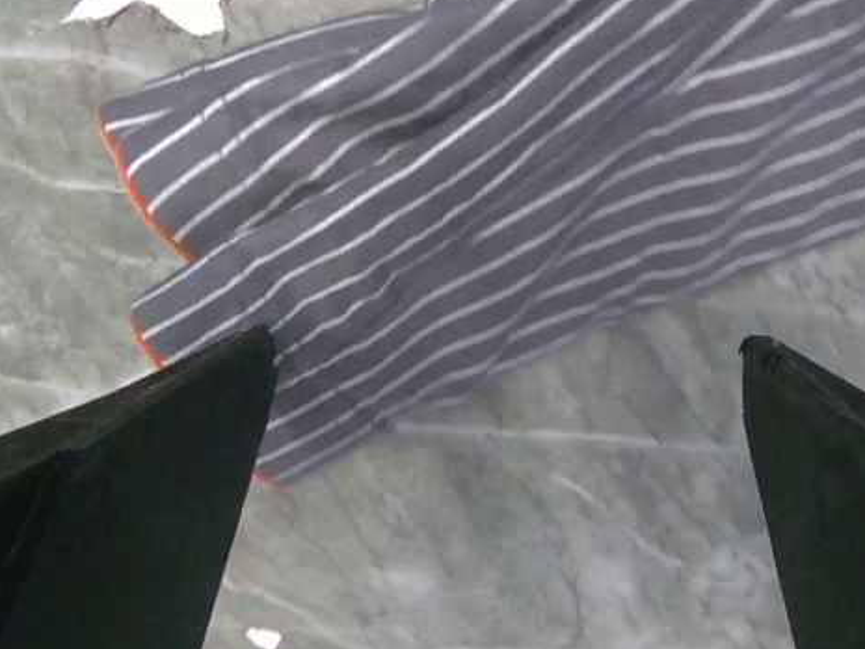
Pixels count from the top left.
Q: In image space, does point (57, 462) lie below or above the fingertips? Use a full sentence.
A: In the photo, point (57, 462) is below the fingertips.
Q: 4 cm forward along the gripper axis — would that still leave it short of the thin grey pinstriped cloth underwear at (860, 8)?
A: Yes
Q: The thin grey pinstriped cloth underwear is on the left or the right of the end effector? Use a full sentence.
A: Relative to the gripper, the thin grey pinstriped cloth underwear is on the right.
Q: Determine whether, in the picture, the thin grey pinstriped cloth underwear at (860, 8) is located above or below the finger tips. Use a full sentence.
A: The thin grey pinstriped cloth underwear at (860, 8) appears above the finger tips in the picture.
